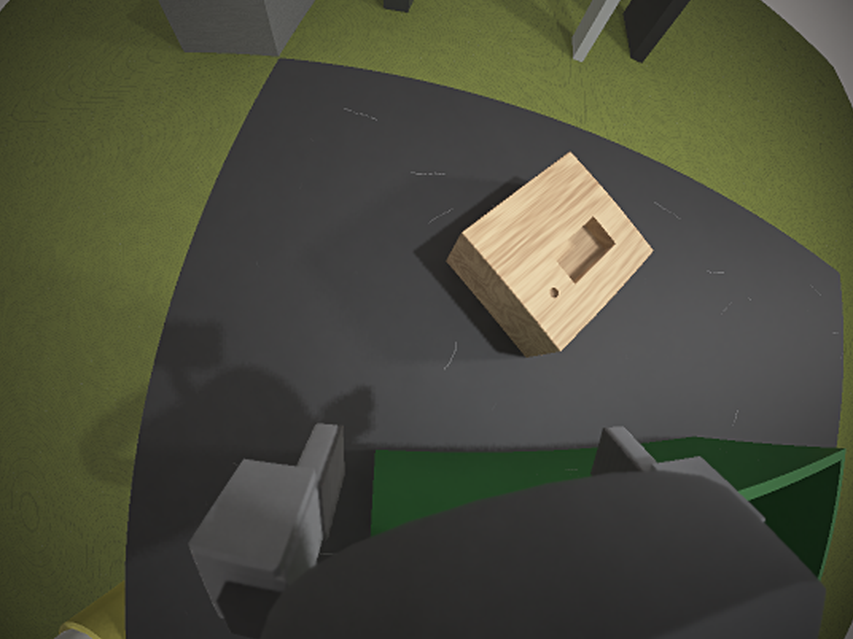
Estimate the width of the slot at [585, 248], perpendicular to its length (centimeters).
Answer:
Approximately 2.5 cm.
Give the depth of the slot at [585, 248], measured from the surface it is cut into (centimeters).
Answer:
Approximately 1.5 cm.
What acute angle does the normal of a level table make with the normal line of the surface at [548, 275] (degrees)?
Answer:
Approximately 0°.
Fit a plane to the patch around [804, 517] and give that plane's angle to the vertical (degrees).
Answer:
Approximately 0°.
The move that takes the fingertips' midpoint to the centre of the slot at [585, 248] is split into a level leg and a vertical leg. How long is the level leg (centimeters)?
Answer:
Approximately 15.0 cm.
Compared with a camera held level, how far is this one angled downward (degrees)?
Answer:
Approximately 79°.
